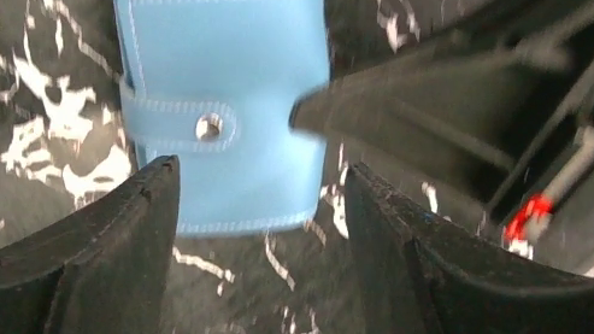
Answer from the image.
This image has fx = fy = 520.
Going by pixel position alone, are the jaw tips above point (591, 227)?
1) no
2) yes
2)
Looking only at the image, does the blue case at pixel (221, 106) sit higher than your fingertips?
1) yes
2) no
1)
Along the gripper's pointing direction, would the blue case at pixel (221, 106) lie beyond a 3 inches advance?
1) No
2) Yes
1)
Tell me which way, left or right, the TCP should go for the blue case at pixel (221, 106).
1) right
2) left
2)
